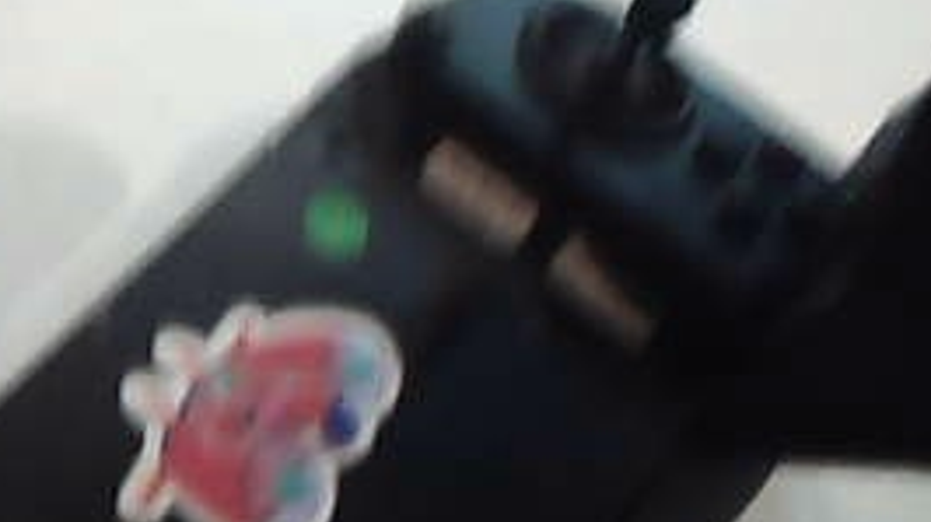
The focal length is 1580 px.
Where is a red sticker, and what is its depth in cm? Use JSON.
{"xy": [264, 422], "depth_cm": 22.0}
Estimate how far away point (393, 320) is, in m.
0.236
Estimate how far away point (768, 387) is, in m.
0.243
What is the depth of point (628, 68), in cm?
25.7
